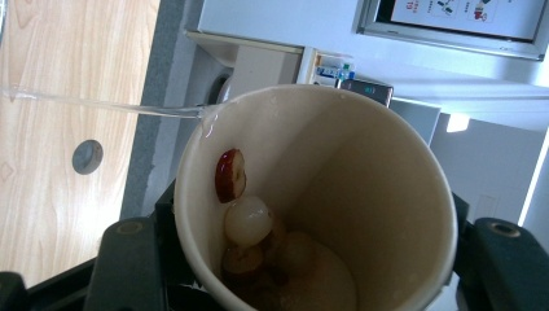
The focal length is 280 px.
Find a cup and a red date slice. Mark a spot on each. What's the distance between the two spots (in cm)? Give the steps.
Cup: pixel (363, 169), depth ≈ 10.9 cm
Red date slice: pixel (231, 175), depth ≈ 9.6 cm
Gap across the image ≈ 4.9 cm
Depth gap = 10.9 - 9.6 = 1.3 cm
Distance = sqrt(gap across the image^2 + depth gap^2) = sqrt(4.9^2 + 1.3^2) = 5.1 cm
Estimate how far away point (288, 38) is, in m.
1.408
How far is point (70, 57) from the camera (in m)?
0.326
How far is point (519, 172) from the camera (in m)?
1.943
